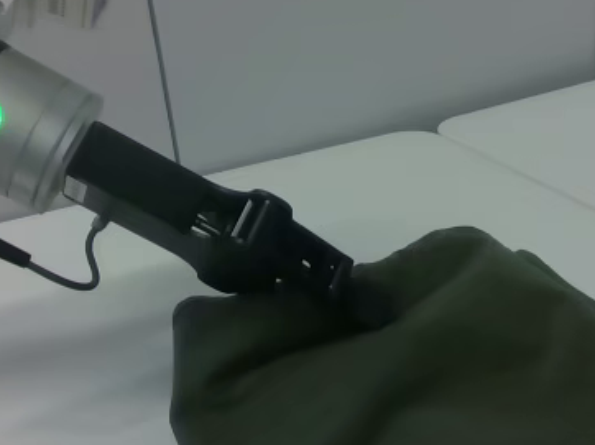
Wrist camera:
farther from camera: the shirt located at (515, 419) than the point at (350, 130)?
no

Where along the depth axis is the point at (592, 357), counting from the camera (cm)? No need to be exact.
46 cm

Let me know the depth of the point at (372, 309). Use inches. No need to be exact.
20 in

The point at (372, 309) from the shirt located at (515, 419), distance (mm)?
100 mm

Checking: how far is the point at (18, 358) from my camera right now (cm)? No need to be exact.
53 cm

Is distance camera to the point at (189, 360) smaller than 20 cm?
no

